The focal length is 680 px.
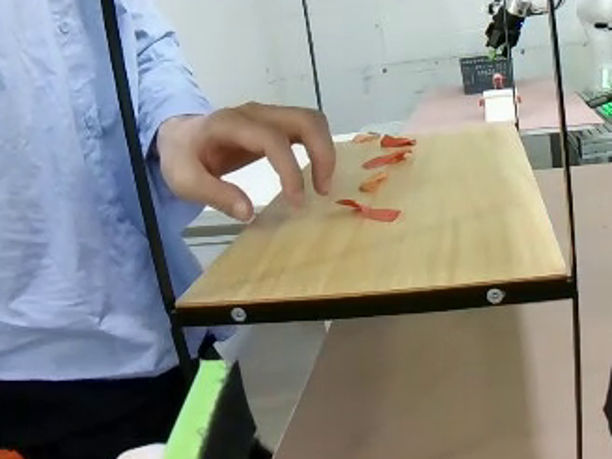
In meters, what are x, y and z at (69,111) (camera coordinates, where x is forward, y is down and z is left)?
(0.532, -0.094, 0.197)

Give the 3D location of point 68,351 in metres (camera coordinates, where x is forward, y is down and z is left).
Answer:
(0.526, 0.102, 0.194)

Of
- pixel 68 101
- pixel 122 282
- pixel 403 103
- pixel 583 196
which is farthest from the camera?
pixel 403 103

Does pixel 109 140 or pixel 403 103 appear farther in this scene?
pixel 403 103

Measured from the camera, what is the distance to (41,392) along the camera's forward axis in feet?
1.723

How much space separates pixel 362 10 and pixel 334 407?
3.231m

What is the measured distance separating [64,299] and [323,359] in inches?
9.08

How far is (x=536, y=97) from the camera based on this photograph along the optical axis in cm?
224.0

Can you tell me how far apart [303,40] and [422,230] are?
331.7cm

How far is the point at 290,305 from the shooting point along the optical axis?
0.332 meters

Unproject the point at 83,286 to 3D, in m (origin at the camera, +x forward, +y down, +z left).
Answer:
(0.534, 0.048, 0.182)

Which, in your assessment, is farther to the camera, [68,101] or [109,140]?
[109,140]

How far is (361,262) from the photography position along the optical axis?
1.179 ft

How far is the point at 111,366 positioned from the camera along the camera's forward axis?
552 millimetres

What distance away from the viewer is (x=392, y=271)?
0.341 meters

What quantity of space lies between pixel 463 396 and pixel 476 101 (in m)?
1.958

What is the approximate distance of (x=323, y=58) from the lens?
358.3 centimetres

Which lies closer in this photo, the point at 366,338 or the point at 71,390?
the point at 71,390

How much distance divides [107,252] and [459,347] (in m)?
0.314

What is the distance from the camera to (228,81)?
9.754ft

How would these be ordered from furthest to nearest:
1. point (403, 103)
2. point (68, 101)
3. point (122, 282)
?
point (403, 103) → point (122, 282) → point (68, 101)

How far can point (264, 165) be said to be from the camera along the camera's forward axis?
144.4 centimetres

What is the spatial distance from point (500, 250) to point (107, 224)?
1.181ft
